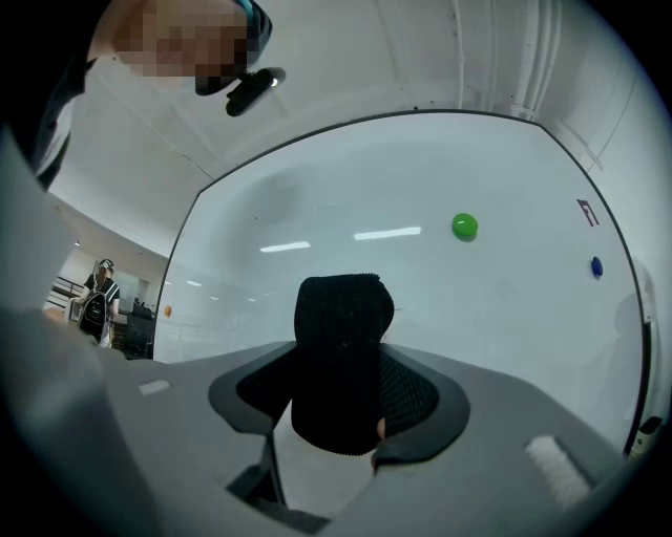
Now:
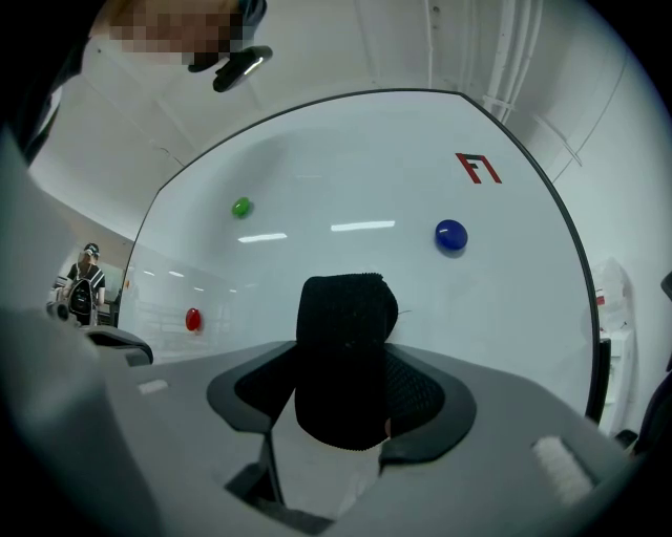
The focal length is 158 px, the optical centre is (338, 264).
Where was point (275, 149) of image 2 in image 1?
[444, 158]
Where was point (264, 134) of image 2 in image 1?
[398, 134]
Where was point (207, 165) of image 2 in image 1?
[305, 158]
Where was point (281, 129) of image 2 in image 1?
[424, 134]
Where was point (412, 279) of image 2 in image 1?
[587, 295]
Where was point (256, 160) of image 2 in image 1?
[426, 166]
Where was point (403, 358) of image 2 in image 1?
on the gripper
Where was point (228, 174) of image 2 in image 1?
[382, 174]
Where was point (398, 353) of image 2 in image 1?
on the gripper
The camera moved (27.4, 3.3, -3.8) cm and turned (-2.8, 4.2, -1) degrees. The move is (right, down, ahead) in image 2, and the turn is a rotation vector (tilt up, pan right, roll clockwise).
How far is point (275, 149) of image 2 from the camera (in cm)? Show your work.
Same point in image 1: (444, 158)
Lens distortion: too large to triangulate
Depth by eye ≈ 24.1 cm
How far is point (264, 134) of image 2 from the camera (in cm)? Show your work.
Same point in image 1: (398, 134)
Lens distortion: too large to triangulate
Depth by eye ≈ 28.2 cm
